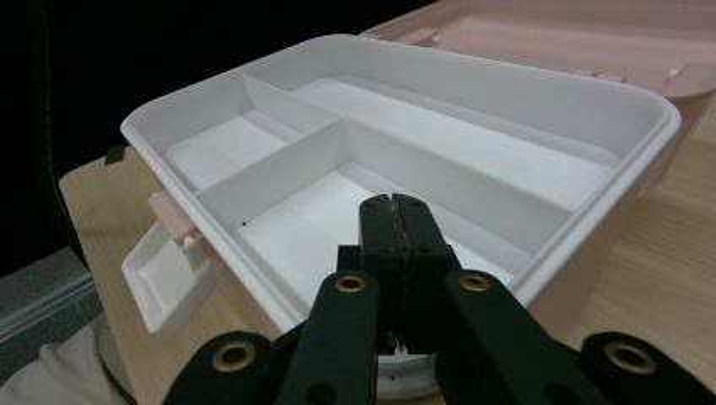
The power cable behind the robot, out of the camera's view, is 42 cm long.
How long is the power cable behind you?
42 cm
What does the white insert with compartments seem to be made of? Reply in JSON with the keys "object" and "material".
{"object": "white insert with compartments", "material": "plastic"}
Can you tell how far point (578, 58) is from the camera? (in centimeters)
28.8 cm
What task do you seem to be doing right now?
I seem to be reaching over an open storage box, perhaps to put something in it or handle its tray.
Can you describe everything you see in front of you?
An open pink case with a white compartmented insert sits on a light wood-grain surface, and its compartments look empty apart from a tiny dark speck. A white latch hangs open at the near left side, and my black gripper is closed in the foreground. The background is dark, with a bit of grey floor and some beige fabric at the lower left.
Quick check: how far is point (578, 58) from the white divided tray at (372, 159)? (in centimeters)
22.6 cm
